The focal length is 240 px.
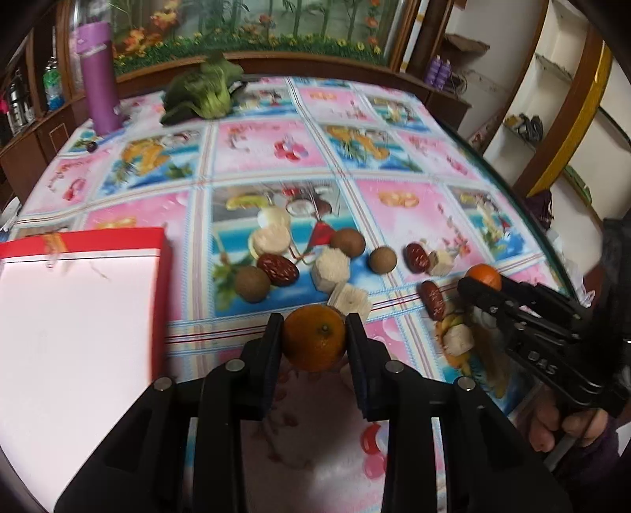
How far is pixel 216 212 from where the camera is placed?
0.19 metres

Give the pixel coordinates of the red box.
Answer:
(79, 316)

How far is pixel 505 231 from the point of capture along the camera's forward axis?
0.26 metres

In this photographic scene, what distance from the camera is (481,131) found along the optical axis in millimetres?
1019

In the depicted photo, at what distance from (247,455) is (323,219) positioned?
7.33 inches

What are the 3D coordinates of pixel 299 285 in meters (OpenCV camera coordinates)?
(-0.010, 0.018, 0.168)

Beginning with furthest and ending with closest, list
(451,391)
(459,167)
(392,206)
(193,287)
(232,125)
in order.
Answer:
(459,167) > (232,125) > (392,206) > (193,287) > (451,391)

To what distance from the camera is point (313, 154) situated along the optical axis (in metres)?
0.26

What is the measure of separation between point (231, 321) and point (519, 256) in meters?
0.35

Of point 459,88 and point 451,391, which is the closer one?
point 451,391

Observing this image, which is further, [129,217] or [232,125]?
[232,125]

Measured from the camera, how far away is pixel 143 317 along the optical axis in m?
0.13

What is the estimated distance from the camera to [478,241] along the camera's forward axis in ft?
0.77

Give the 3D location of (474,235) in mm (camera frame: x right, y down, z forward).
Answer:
(191, -29, 240)

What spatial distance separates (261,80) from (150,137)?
0.27m

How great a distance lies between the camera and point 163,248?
13.8cm

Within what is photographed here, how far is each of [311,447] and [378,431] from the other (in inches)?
1.65

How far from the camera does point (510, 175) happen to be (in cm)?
94.9
